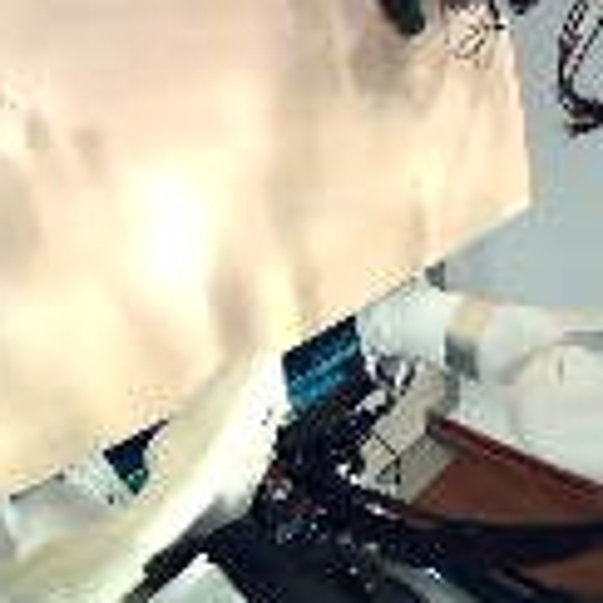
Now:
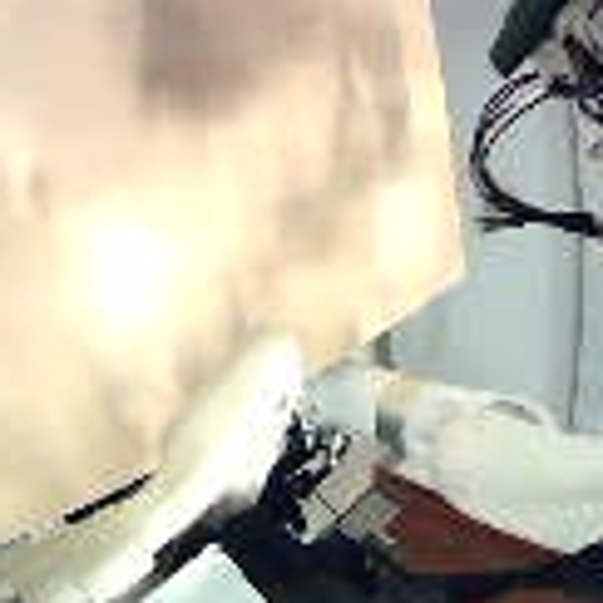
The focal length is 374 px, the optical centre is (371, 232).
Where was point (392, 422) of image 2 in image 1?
[464, 346]
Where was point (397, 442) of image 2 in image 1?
[471, 367]
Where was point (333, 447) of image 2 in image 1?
[397, 377]
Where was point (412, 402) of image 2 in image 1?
[485, 325]
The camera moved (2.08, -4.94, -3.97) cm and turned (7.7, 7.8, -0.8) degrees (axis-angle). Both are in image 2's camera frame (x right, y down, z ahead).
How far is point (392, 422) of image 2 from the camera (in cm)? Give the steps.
In image 1: (464, 346)
Lens distortion: too large to triangulate
Estimated depth ≈ 40.6 cm
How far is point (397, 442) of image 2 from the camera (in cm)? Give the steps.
In image 1: (471, 367)
Lens distortion: too large to triangulate
Estimated depth ≈ 39.7 cm
